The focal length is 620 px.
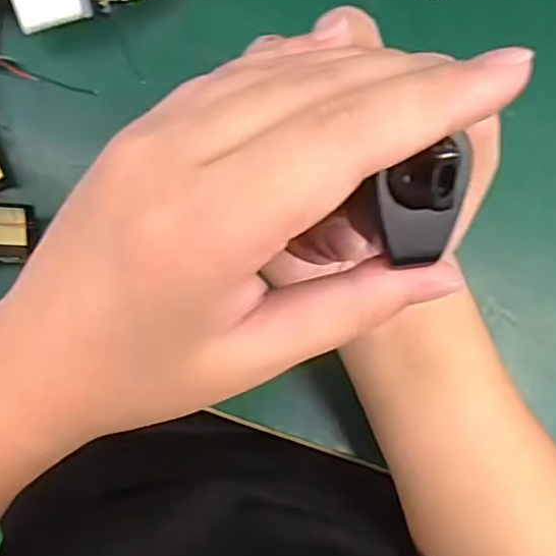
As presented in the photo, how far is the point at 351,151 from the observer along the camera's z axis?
145 mm

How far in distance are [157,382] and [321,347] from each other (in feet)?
0.161

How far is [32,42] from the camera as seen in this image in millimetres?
375

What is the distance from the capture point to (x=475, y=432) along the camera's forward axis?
0.986 ft

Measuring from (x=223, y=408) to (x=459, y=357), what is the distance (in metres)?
0.152

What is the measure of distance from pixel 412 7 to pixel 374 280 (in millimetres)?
278

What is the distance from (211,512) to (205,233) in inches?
9.36

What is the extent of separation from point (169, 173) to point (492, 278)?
0.982 ft

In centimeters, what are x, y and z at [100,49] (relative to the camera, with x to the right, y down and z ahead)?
(-10.8, -13.4, 38.7)

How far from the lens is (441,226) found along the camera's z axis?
173mm

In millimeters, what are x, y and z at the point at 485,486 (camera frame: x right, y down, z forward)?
(99, 102, 301)

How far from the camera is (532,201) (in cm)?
40.8

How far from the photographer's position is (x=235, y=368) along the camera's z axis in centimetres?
17.8

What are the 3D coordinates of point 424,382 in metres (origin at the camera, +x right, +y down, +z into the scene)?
(0.068, 0.051, 0.300)

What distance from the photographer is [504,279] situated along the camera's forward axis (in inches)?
15.95

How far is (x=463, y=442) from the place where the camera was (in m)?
0.301

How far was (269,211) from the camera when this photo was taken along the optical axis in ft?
0.474
